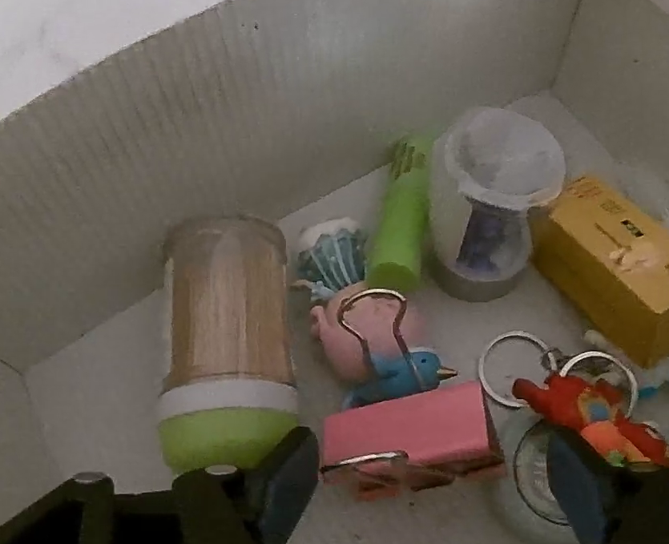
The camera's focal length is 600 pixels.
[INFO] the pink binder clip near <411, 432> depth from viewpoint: 15.8 cm.
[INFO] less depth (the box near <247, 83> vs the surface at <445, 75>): The box near <247, 83>.
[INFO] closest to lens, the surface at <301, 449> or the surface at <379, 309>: The surface at <301, 449>.
